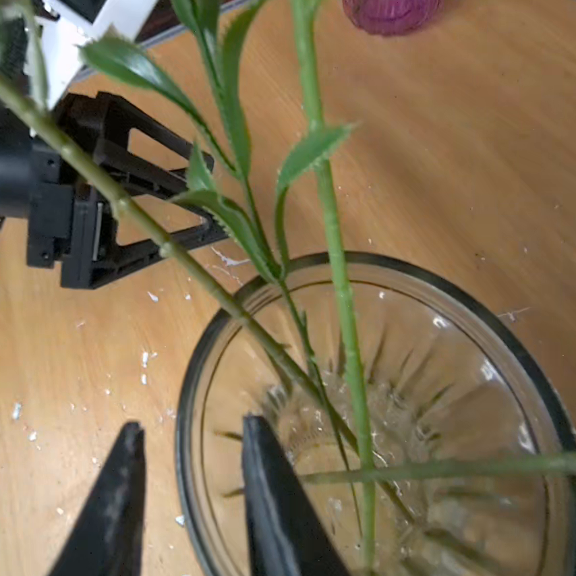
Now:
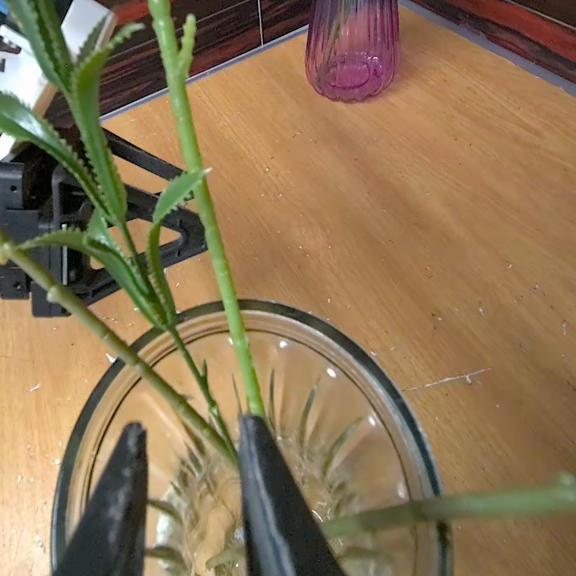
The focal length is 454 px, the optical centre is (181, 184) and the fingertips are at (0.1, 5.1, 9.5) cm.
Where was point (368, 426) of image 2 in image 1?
[482, 377]
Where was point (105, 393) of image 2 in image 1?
[209, 344]
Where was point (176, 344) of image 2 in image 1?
[279, 294]
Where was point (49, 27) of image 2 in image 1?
out of view
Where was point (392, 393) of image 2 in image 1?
[513, 347]
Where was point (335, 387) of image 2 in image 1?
[442, 337]
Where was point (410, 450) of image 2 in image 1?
[536, 404]
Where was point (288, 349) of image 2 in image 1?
[388, 299]
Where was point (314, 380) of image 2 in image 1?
[419, 330]
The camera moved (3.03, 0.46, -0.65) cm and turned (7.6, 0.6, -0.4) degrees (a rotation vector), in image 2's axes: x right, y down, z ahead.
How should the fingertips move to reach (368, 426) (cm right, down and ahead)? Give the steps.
Match in image 1: (482, 377)
Lens distortion: small
With the camera's turn undone = (482, 377) rotated by (-7.6, -0.6, 0.4) degrees = (494, 453)
Parallax in x = 494 - 368 = 126 px
Pixels from centre = 494 - 181 = 313 px
Depth = (focal length * move right - pixels from centre * move ahead) / parallax = (454 * 3.03 - 313 * (-0.65)) / 126 = (1375.62 - (-203.45)) / 126 = 1579.07 / 126 = 12.5 cm
Right of the camera ~ 5.2 cm
Down from the camera ~ 6.2 cm
From the fingertips = (right, down, depth) - fingertips = (5.2, 6.2, 12.5) - (0.1, 5.1, 9.5) = (5.1, 1.1, 3.0) cm
Between the fingers? no
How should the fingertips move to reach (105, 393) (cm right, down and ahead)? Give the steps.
Match in image 1: (209, 344)
Lens distortion: small
With the camera's turn undone = (209, 344) rotated by (-7.6, -0.6, 0.4) degrees = (204, 416)
Parallax in x = 204 - 105 = 99 px
Pixels from centre = 204 - 181 = 23 px
Depth = (focal length * move right - pixels from centre * move ahead) / parallax = (454 * 3.03 - 23 * (-0.65)) / 99 = (1375.62 - (-14.95)) / 99 = 1390.57 / 99 = 14.0 cm
Right of the camera ~ -2.4 cm
Down from the camera ~ 6.1 cm
From the fingertips = (right, down, depth) - fingertips = (-2.4, 6.1, 14.0) - (0.1, 5.1, 9.5) = (-2.5, 1.0, 4.5) cm
Between the fingers? no
